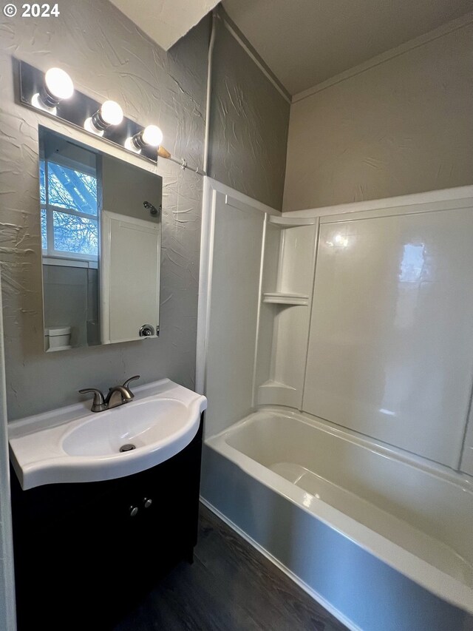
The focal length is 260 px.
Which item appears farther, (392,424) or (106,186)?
(392,424)

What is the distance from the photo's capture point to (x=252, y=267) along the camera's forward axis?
1749 mm

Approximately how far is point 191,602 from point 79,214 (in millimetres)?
1676

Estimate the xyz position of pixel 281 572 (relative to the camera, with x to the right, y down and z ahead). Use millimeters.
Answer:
(220, 1247, 1239)

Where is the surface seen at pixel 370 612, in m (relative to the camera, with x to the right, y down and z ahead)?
(0.52, 1.16, 1.00)

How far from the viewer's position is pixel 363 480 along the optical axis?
164 cm

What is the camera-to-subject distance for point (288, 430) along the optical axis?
6.40 ft

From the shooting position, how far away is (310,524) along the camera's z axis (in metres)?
1.12

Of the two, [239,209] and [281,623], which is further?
[239,209]

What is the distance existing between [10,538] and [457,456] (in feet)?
6.31

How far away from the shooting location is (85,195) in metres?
0.98

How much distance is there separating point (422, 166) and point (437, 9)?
2.28 ft

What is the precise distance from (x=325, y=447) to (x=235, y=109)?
2.27 meters

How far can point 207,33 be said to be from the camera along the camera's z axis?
4.32 ft

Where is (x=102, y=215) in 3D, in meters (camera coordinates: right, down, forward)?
(-0.55, -0.41, 1.04)

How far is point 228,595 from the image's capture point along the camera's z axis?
1140 mm

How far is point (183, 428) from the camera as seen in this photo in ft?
3.00

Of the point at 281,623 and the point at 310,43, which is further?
the point at 310,43

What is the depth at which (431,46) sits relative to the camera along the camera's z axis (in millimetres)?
1383

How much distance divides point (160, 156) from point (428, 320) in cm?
166

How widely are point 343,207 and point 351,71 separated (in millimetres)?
826
